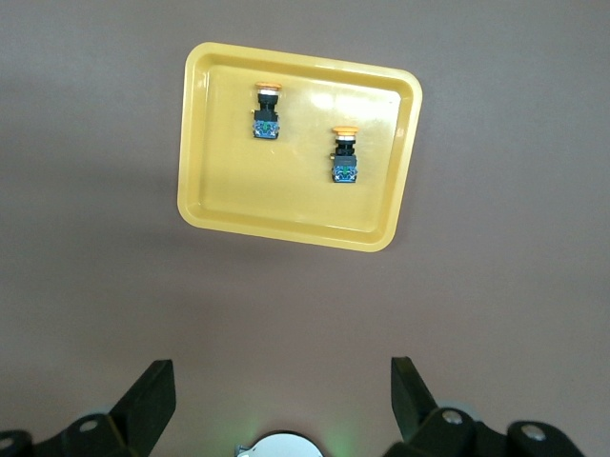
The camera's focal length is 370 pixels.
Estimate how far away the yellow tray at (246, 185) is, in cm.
53.7
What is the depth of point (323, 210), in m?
0.579
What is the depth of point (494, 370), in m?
0.635
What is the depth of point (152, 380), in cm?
13.0
